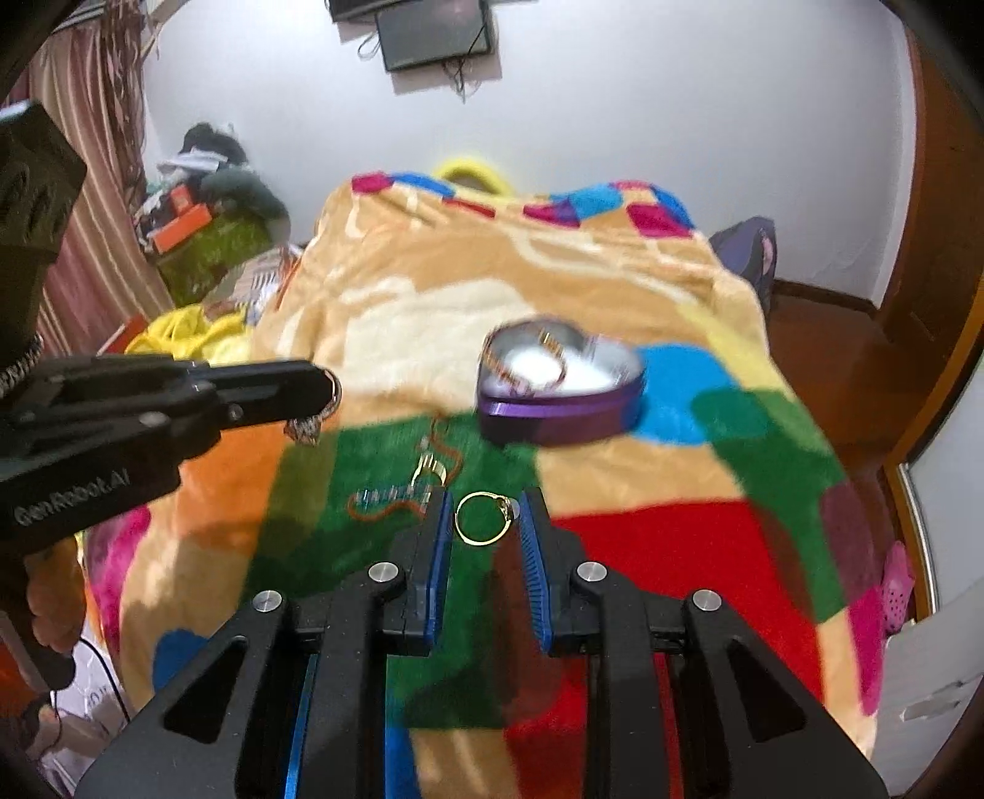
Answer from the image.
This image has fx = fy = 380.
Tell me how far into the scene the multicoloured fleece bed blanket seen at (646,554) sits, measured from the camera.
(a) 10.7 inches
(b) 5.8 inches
b
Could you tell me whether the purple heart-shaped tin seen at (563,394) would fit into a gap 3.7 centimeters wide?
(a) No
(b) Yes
a
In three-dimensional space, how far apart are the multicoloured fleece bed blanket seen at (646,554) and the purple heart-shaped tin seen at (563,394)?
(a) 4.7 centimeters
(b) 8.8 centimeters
b
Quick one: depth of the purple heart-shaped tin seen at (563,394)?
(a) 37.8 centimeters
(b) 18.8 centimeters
b
